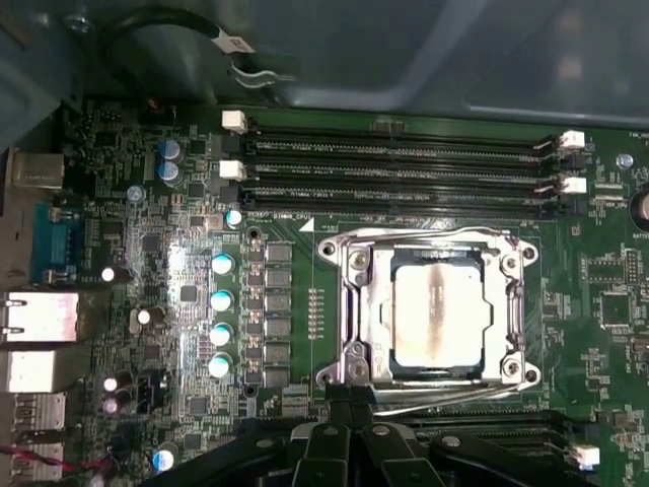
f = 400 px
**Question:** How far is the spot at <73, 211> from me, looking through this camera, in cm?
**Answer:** 16.6 cm.

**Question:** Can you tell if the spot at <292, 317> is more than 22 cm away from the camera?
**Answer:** No.

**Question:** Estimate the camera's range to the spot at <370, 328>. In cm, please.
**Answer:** 17.2 cm.

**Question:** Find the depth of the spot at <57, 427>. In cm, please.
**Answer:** 14.7 cm.

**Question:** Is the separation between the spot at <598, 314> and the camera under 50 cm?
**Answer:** Yes.

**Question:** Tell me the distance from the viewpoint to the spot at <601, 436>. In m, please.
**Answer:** 0.187 m.

